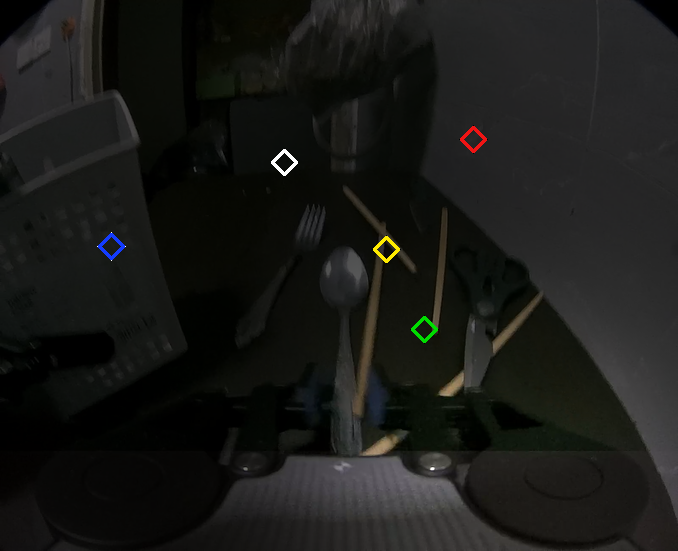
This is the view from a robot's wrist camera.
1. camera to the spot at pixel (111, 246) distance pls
~4.9 inches
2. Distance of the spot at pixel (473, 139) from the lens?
~14.4 inches
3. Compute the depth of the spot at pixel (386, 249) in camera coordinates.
~12.6 inches
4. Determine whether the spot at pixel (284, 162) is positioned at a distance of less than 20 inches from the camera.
no
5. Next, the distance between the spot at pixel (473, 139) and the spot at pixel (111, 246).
~16.7 inches
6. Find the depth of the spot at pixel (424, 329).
~8.9 inches
